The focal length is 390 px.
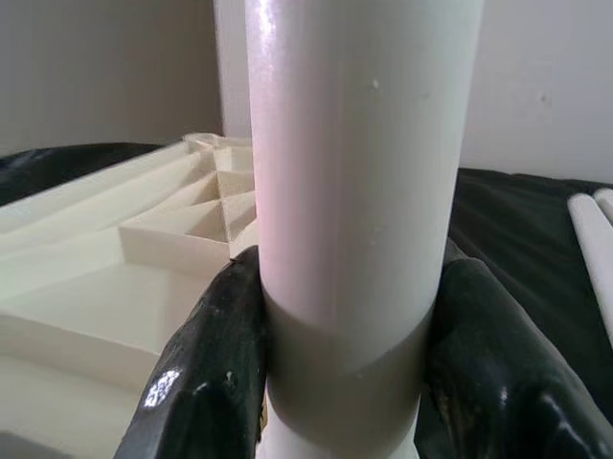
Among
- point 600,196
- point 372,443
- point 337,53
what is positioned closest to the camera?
point 337,53

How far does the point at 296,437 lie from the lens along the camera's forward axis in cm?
7.9

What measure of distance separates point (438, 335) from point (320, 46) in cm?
5.2

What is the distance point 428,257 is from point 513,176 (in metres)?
0.591

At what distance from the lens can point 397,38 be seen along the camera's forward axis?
0.176 feet

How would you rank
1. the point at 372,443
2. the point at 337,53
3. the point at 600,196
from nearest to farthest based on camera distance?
the point at 337,53
the point at 372,443
the point at 600,196

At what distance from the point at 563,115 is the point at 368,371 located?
612mm

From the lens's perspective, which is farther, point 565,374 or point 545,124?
point 545,124

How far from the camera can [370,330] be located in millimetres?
66

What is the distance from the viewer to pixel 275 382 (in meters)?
0.078

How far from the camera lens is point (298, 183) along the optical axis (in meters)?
0.062

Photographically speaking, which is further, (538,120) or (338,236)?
(538,120)

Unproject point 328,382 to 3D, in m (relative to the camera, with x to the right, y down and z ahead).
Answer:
(0.004, 0.029, 0.071)

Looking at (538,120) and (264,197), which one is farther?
(538,120)

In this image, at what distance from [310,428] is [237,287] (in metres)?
0.033

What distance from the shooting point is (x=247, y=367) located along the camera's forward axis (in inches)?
2.44

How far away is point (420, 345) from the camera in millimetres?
71

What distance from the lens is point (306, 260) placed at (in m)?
0.064

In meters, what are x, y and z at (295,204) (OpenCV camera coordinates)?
(-0.001, -0.003, 0.063)

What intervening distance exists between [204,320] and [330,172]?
0.104 feet

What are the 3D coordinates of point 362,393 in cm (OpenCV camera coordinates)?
(1.1, 3.1, 7.1)

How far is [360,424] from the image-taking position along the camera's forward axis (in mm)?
74
